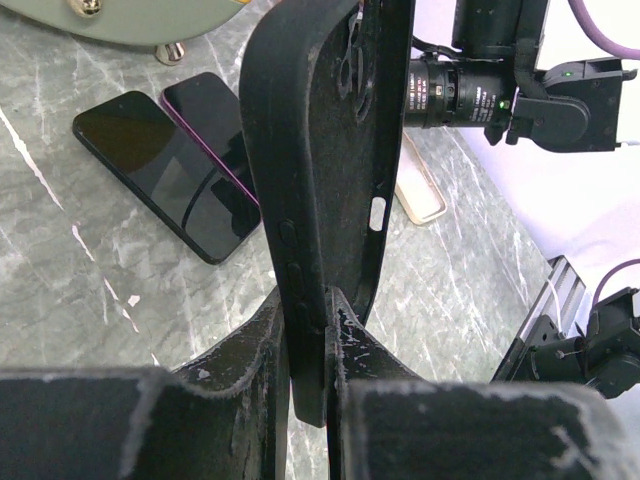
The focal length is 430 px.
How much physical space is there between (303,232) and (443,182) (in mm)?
553

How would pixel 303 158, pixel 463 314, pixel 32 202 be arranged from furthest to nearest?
pixel 463 314 → pixel 32 202 → pixel 303 158

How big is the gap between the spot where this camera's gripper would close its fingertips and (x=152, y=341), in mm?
176

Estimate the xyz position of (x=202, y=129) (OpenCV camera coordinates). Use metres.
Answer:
(-0.102, -0.096, 0.377)

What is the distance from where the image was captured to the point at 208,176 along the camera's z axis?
14.10 inches

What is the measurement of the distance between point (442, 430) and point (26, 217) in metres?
0.307

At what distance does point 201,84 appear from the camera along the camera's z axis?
1.311ft

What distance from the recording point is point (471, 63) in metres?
0.350

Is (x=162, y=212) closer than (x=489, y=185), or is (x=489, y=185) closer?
(x=162, y=212)

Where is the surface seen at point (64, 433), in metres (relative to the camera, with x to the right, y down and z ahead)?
(-0.019, 0.015, 0.033)

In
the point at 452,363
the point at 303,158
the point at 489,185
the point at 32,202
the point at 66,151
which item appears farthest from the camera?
the point at 489,185

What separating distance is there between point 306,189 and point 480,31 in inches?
12.47

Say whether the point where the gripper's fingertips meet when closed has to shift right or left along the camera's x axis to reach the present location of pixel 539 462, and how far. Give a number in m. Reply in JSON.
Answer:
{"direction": "right", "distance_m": 0.018}

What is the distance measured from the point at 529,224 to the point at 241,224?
57.7cm

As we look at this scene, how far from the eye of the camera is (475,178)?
2.188 feet

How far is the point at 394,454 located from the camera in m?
0.031

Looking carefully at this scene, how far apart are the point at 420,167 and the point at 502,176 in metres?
0.239

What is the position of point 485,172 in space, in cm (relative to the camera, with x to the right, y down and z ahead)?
(27.1, -11.0, 69.8)

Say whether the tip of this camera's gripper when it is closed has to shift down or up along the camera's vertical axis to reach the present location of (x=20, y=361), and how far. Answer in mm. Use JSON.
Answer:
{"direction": "down", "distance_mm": 48}

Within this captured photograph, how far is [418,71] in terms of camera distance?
35.2 centimetres

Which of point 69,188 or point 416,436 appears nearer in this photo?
point 416,436

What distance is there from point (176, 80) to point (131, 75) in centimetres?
4.1

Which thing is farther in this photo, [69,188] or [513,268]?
[513,268]

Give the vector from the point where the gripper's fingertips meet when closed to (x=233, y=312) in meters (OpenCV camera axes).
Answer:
(-0.062, 0.036, 0.175)

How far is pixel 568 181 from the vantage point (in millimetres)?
678

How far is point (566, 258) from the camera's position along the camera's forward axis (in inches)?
28.70

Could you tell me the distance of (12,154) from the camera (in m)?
0.282
